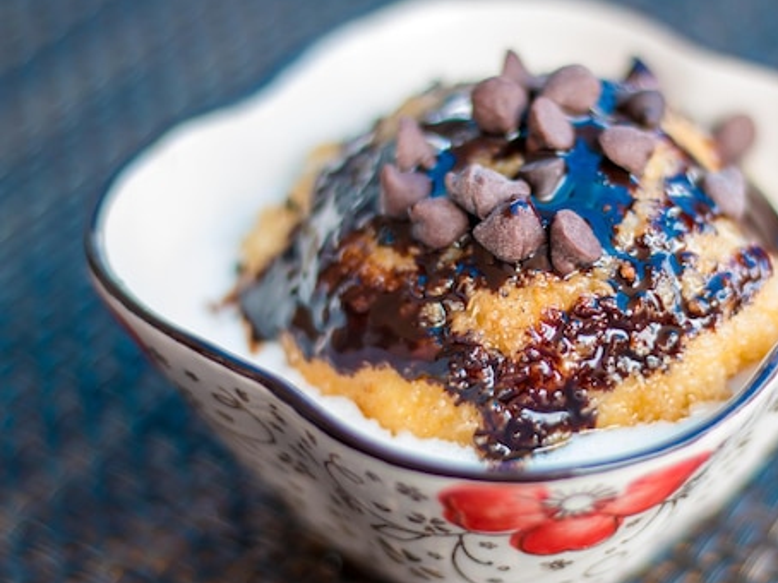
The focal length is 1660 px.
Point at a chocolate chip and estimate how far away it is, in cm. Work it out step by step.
Position in the image: (482, 189)
Opposite edges: (448, 187), (528, 191)
Apparent size = √((528 - 448)² + (191 - 187)²) = 80 px
Physical size ≈ 1.1 cm
Distance = focal length · physical size / apparent size = 1660 · 1.1 / 80 = 22.8 cm
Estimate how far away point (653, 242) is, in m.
0.228
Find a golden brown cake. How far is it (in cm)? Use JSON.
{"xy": [530, 264], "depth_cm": 22.2}
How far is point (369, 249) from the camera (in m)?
0.231
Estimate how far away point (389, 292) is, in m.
0.226
